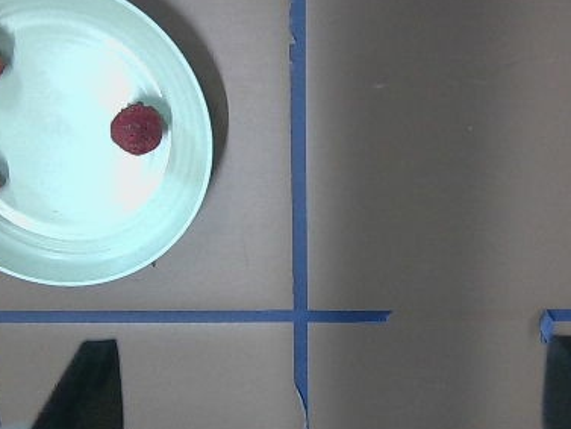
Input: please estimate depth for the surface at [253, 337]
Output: 19.9 inches
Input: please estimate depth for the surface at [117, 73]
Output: 16.9 inches
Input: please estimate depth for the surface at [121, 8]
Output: 15.6 inches
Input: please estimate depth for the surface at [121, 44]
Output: 16.5 inches
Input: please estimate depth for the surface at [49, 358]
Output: 20.5 inches
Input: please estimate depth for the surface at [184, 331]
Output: 19.9 inches
